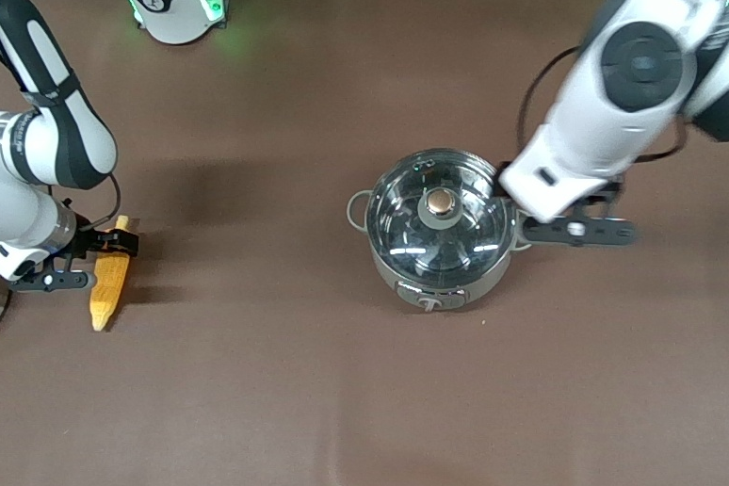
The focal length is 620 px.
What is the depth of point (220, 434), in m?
1.016
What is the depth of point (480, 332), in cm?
106.3
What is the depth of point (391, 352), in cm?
105.6
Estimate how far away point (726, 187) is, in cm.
114.8
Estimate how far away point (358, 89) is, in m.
1.232
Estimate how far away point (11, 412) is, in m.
1.035
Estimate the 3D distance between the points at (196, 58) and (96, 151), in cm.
51.3
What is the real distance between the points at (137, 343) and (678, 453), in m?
0.916
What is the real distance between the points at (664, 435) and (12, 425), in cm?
106.8
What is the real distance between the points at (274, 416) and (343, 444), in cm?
12.5
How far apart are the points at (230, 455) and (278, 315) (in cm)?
23.9
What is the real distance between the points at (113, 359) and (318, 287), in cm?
36.6
